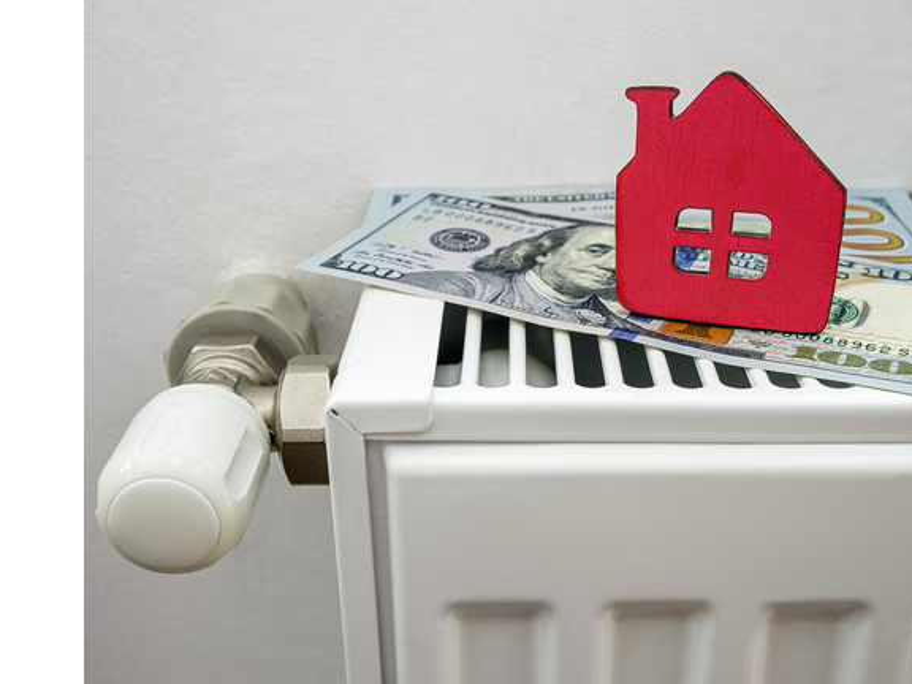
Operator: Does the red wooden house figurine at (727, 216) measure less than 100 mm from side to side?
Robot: yes
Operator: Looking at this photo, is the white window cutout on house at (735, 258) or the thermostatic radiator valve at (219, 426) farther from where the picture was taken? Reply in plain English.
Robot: When the white window cutout on house at (735, 258) and the thermostatic radiator valve at (219, 426) are compared by camera distance, the farther is the white window cutout on house.
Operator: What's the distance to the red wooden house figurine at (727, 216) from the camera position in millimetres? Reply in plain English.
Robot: The photo places the red wooden house figurine at (727, 216) at a depth of 213 mm.
